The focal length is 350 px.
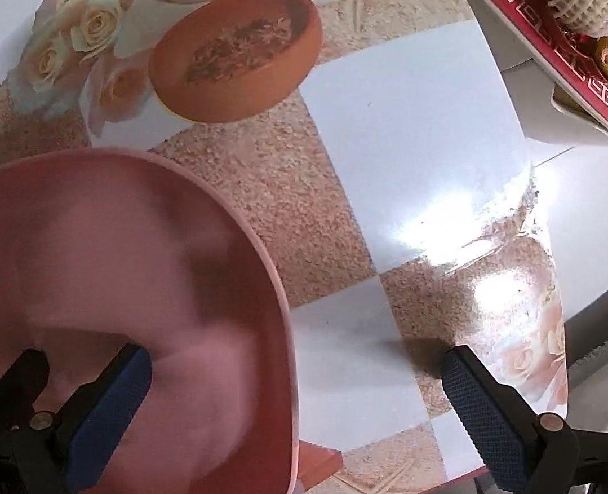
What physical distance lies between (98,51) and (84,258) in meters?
0.080

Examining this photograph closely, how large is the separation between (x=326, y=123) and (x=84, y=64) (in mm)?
96

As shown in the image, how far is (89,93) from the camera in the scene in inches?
4.06

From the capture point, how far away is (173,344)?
0.118 m

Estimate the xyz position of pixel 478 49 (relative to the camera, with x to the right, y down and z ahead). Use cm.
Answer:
(6.1, -6.8, 9.6)

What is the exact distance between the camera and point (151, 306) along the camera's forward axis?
11.5cm

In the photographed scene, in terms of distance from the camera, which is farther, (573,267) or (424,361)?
(573,267)

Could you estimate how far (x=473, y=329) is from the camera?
0.116 meters

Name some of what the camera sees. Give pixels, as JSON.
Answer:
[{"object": "red tray", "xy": [573, 48]}]

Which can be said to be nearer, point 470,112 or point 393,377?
point 470,112

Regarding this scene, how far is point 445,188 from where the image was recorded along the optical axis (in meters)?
0.106

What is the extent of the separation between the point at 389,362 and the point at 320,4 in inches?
5.02

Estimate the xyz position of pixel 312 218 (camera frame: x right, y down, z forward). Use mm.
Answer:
(3, -9, 110)

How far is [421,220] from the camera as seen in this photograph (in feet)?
0.357

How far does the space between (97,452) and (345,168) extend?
0.110m

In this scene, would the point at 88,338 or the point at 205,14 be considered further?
the point at 88,338

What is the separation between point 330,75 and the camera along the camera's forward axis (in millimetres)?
101

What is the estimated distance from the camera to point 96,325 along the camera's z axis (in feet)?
0.383
